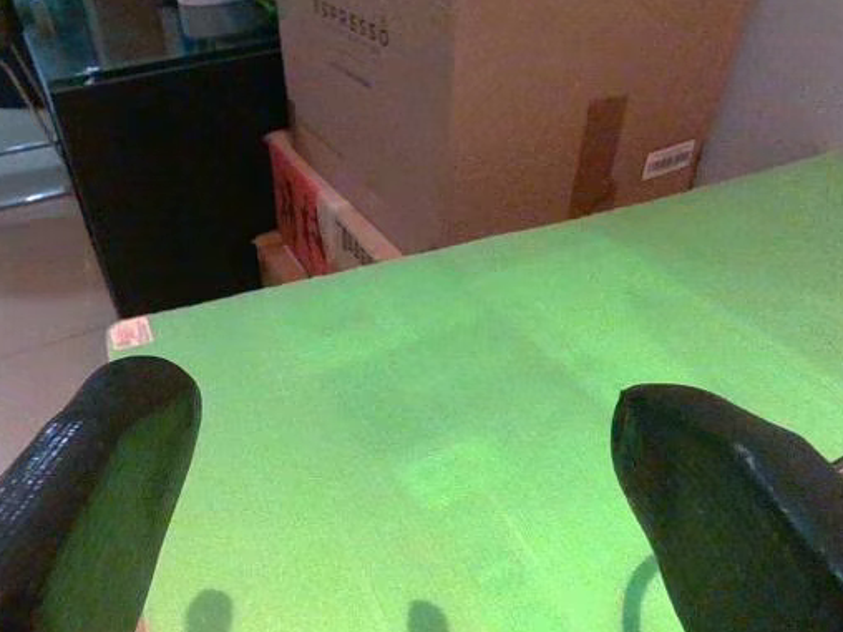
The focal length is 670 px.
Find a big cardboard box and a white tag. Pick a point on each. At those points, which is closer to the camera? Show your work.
Big cardboard box: pixel (490, 80), depth ≈ 48.9 cm
White tag: pixel (674, 158), depth ≈ 63.4 cm
Compare the depths: 48.9 < 63.4
Closer: big cardboard box
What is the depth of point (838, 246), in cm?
45.5
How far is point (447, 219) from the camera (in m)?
0.55
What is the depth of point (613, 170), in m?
0.60
